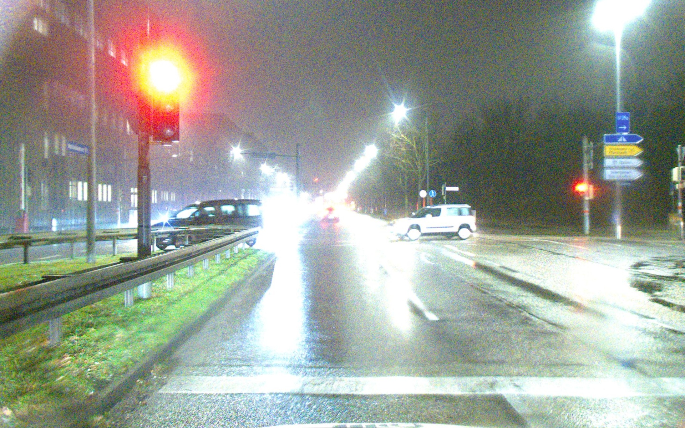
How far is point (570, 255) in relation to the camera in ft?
61.4

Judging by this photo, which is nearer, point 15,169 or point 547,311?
point 547,311

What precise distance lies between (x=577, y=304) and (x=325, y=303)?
4.21 meters

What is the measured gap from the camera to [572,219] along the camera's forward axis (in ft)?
159

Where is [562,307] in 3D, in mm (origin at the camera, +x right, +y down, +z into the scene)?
(3464, 1498, 9305)

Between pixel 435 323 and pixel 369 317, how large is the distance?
1.00m

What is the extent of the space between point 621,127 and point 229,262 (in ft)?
66.1

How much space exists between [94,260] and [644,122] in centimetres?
2356

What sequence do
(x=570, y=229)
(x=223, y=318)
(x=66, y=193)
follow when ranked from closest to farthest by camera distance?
1. (x=223, y=318)
2. (x=570, y=229)
3. (x=66, y=193)

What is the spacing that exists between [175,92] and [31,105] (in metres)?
44.2

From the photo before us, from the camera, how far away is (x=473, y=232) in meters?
27.5

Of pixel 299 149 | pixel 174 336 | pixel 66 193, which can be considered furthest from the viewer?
pixel 66 193

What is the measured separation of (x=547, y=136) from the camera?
54.8 m

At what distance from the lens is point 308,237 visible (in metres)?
42.2

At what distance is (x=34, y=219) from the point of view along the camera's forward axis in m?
46.0

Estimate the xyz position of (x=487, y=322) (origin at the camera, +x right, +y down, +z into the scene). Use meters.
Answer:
(1.95, 1.49, 8.03)

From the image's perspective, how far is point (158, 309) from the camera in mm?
7528

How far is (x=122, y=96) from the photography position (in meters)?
65.7

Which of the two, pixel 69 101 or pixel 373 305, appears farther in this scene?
pixel 69 101

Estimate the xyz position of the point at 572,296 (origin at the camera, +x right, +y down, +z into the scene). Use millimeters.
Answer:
(4110, 1496, 10542)

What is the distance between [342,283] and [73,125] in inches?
1939

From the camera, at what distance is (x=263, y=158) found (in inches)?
1790

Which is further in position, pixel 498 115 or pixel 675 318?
pixel 498 115
